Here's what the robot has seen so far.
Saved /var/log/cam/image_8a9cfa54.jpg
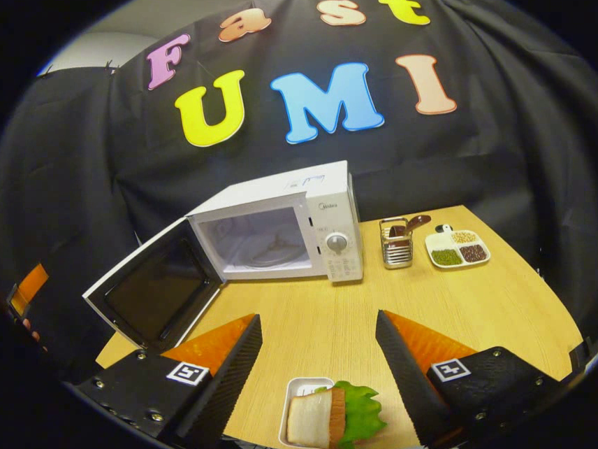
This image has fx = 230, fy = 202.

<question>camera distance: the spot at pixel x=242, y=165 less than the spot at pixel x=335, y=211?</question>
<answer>No.</answer>
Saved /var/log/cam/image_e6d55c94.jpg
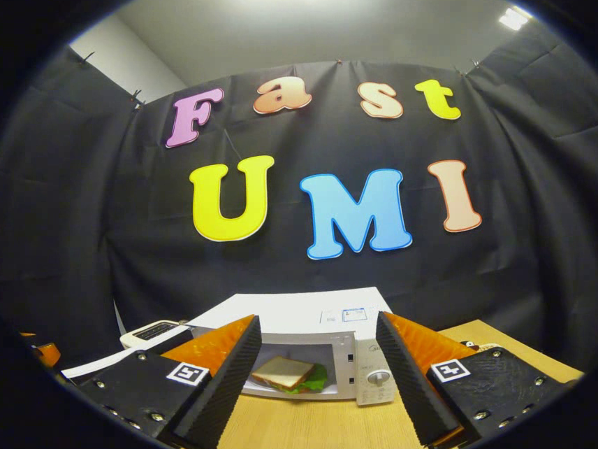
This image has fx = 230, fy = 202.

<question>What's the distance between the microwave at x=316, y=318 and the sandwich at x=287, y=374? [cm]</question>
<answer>17.6 cm.</answer>
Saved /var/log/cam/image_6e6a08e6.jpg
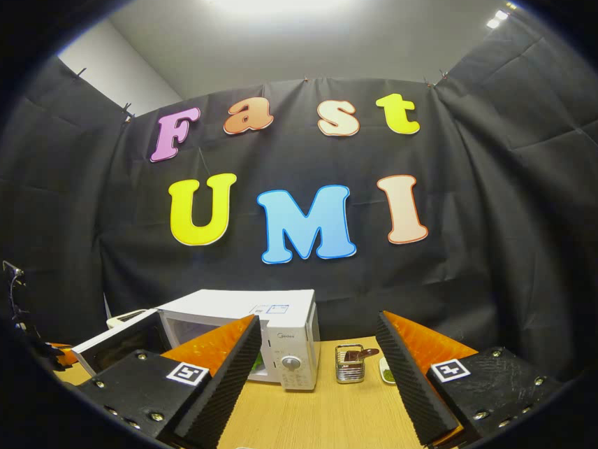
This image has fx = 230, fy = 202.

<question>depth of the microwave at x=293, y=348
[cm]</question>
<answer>39.8 cm.</answer>
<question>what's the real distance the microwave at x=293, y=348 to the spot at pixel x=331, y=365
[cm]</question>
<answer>21.9 cm.</answer>
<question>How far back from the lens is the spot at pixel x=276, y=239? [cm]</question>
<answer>82.0 cm.</answer>
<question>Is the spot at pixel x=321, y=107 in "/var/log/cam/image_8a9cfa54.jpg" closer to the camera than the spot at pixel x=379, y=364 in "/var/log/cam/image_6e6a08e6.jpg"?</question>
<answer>No.</answer>
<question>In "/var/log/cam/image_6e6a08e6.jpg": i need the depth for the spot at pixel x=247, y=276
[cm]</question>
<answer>80.4 cm.</answer>
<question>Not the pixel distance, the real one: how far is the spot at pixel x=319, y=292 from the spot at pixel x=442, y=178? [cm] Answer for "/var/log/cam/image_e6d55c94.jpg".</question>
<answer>61.9 cm.</answer>
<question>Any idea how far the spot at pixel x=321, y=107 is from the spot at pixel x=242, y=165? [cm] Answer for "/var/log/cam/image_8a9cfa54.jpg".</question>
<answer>37.0 cm.</answer>
